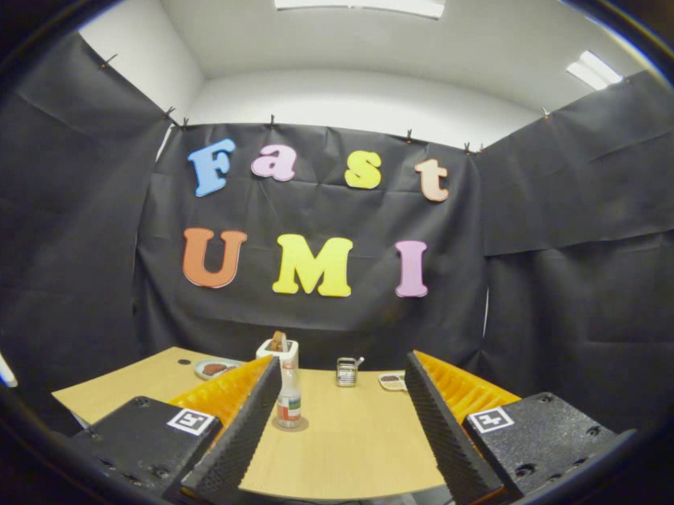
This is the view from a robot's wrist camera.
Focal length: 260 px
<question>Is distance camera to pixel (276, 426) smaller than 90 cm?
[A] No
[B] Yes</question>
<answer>[B] Yes</answer>
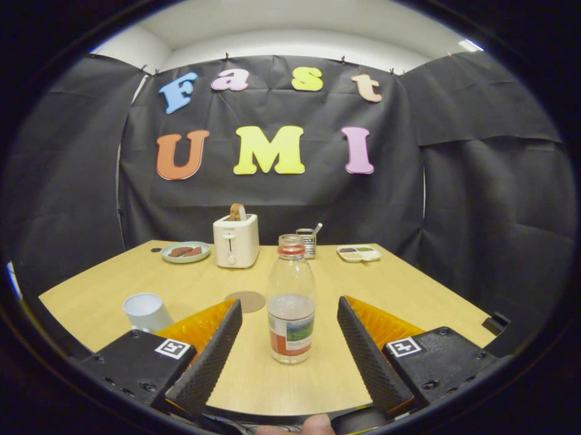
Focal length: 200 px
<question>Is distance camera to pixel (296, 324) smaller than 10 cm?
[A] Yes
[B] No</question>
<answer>[B] No</answer>
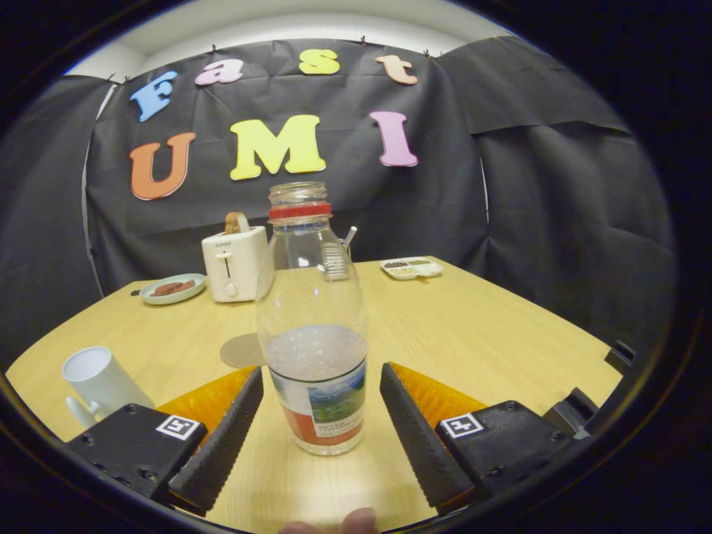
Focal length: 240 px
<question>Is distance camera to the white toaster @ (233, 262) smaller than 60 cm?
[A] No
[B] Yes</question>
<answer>[B] Yes</answer>
